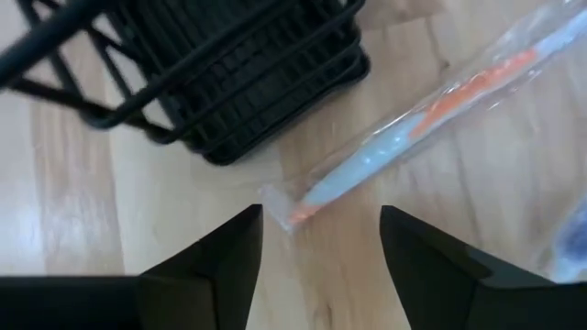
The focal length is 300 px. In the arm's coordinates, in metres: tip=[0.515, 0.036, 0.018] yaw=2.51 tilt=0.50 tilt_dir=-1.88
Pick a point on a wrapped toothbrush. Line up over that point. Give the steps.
Wrapped toothbrush: pixel (417, 128)
Where the gripper would land: (326, 212)
Error right in the image ≈ 0.040 m
Error up in the image ≈ 0.035 m
Image right, in the arm's axes = (cos(yaw), sin(yaw)) = (cos(2.51), sin(2.51)) = (-0.807, 0.590)
Image up, in the arm's axes = (-sin(yaw), cos(yaw)) = (-0.590, -0.807)
Move = error right × image right + error up × image up = 0.040 × (-0.807, 0.590) + 0.035 × (-0.590, -0.807) = (-0.053, -0.005) m
Goal = tip + move = (0.515, 0.036) + (-0.053, -0.005) = (0.462, 0.031) m
Distance to move = √((-0.053)² + (-0.005)²) = 0.053 m
Lined up already (within 0.02 m)? 0.053 ≥ 0.02, so no
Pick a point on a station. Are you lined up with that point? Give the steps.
Station: pixel (229, 78)
Where the gripper would land: (326, 212)
Error right in the image ≈ -0.040 m
Error up in the image ≈ 0.058 m
Image right, in the arm's axes = (cos(yaw), sin(yaw)) = (cos(2.51), sin(2.51)) = (-0.807, 0.590)
Image up, in the arm's axes = (-sin(yaw), cos(yaw)) = (-0.590, -0.807)
Move = error right × image right + error up × image up = -0.040 × (-0.807, 0.590) + 0.058 × (-0.590, -0.807) = (-0.002, -0.070) m
Goal = tip + move = (0.515, 0.036) + (-0.002, -0.070) = (0.513, -0.034) m
Distance to move = √((-0.002)² + (-0.070)²) = 0.070 m
Lined up (within 0.02 m)? 0.070 ≥ 0.02, so no
